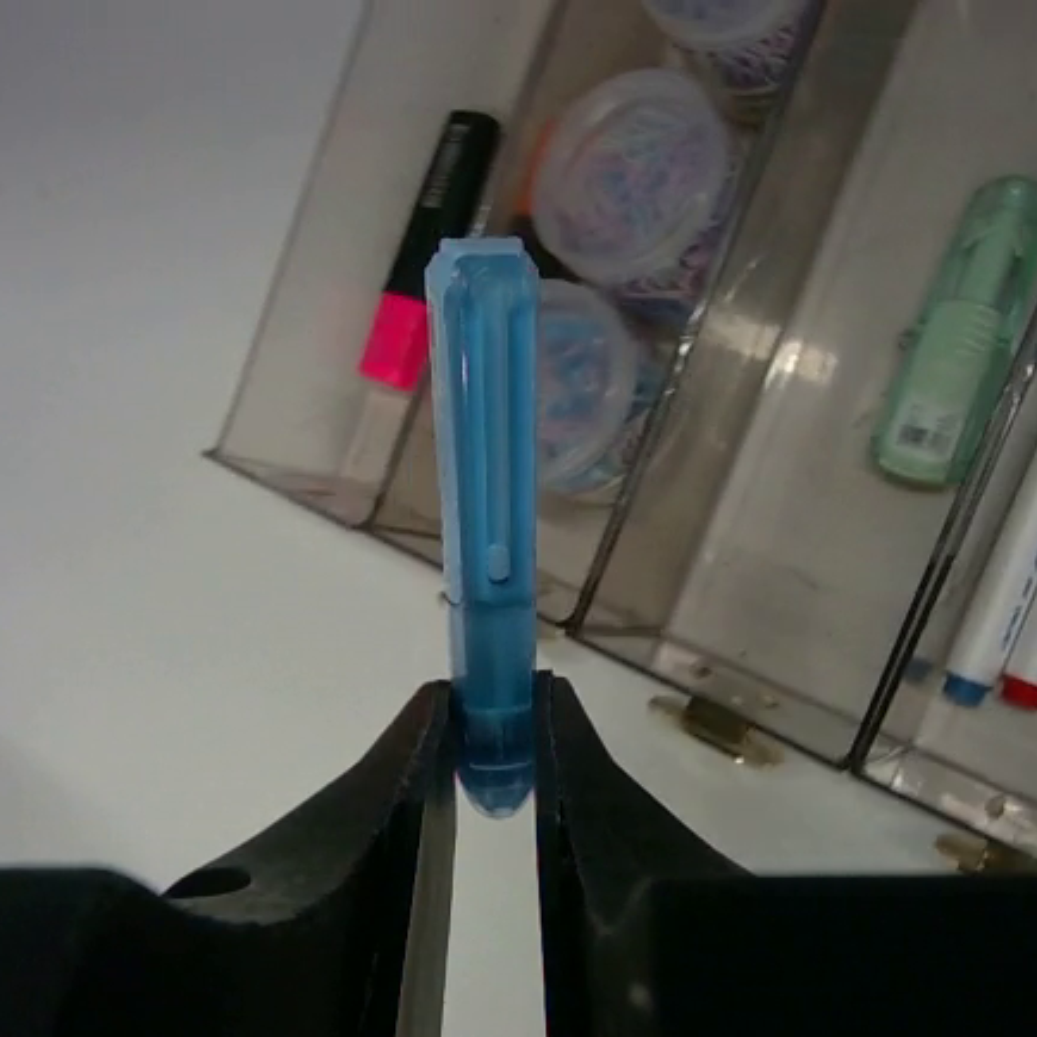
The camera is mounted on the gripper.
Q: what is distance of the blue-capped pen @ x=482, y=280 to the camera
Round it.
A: Roughly 12 centimeters.
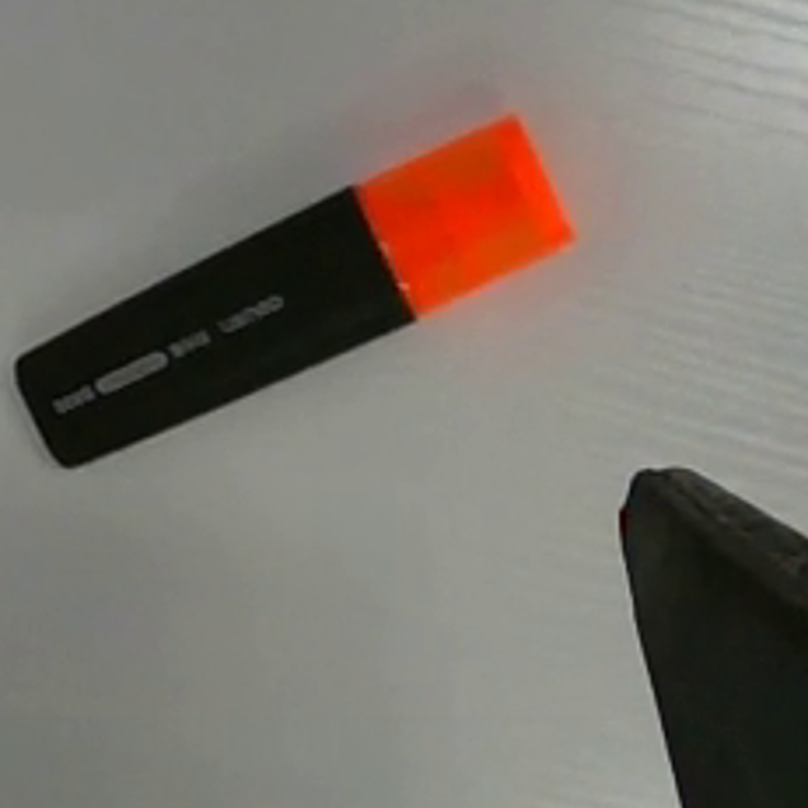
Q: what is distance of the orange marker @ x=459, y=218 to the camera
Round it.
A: Roughly 24 centimeters.
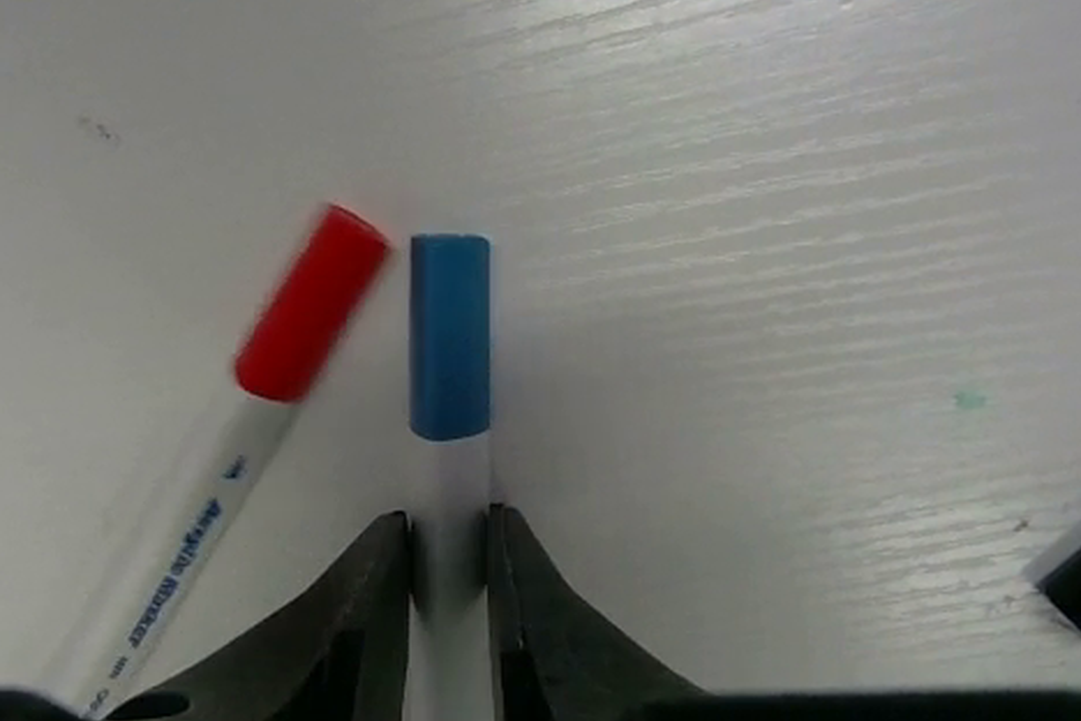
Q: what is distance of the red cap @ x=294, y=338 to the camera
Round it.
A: Roughly 14 centimeters.
